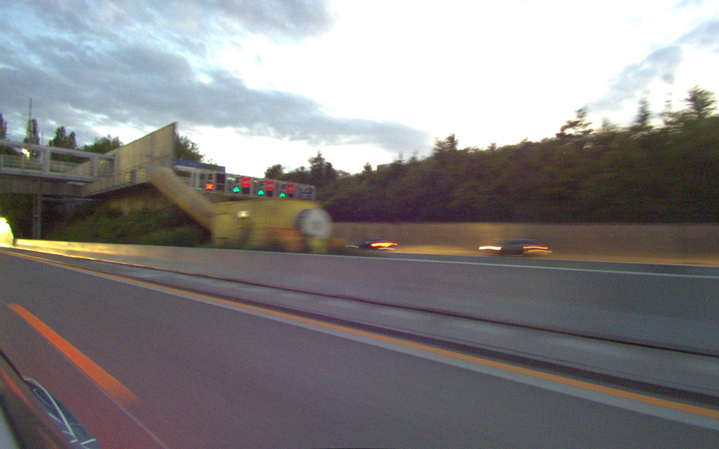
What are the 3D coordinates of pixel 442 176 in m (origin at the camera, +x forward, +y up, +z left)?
(45.32, 5.55, -10.72)

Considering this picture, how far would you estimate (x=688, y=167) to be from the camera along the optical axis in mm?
30935

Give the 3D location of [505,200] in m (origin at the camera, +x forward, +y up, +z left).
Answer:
(37.49, 2.22, -15.19)

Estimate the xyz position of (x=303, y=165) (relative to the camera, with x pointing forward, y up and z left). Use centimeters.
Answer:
(6688, 1007, 905)

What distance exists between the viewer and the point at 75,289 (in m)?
9.73

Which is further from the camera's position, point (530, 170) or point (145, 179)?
point (530, 170)

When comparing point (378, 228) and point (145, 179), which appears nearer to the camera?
point (145, 179)

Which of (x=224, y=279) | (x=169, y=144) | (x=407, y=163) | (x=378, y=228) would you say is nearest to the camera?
(x=224, y=279)

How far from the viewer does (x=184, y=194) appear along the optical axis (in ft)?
79.1

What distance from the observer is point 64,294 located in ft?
28.9

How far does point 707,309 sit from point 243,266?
909 cm

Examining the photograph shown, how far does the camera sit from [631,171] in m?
30.8

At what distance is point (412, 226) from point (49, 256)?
1206 inches

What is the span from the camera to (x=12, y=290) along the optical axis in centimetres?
964

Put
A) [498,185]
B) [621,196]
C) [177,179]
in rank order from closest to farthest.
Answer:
[177,179] → [621,196] → [498,185]

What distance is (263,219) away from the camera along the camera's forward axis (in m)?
18.4

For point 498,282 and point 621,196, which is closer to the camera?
point 498,282

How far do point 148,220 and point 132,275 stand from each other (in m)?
14.4

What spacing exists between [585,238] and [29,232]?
51866 millimetres

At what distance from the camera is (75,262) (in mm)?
17898

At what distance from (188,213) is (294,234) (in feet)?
38.8

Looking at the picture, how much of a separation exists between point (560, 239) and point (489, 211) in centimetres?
776

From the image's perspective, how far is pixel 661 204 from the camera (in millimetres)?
28802
